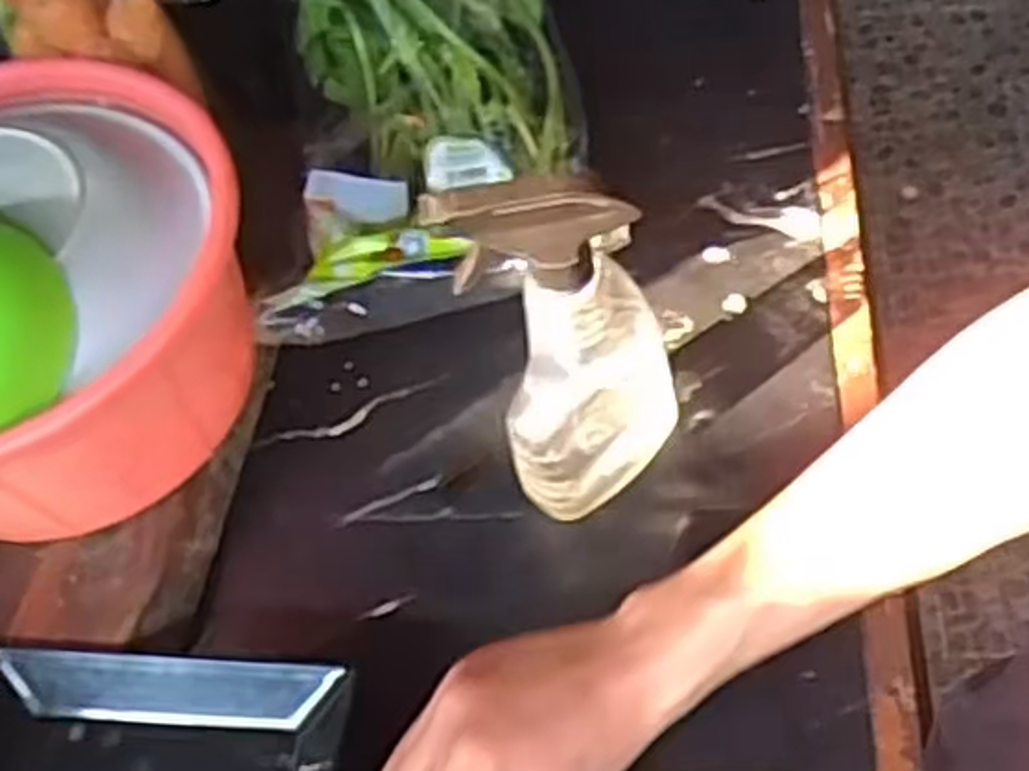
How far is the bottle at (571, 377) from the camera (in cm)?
58.1
